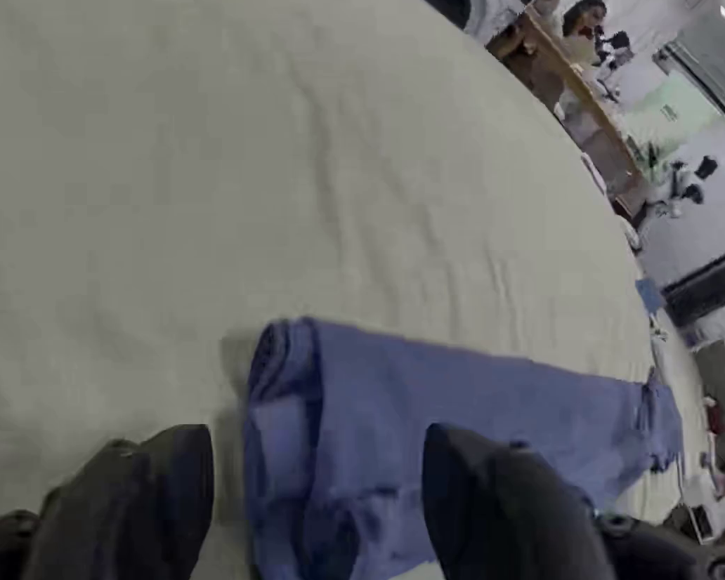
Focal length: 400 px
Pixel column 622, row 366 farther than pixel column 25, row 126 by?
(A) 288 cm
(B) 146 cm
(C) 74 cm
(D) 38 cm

D

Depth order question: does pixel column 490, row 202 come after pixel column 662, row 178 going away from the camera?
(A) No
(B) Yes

A

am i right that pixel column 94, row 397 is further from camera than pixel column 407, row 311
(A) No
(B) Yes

A

